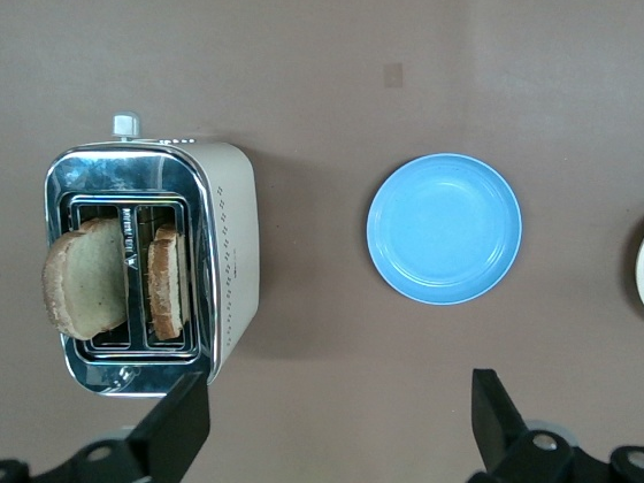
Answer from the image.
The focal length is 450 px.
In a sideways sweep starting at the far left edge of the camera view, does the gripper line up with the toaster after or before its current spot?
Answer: before
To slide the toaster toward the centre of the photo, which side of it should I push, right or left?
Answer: left
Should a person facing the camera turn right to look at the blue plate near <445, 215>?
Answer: no
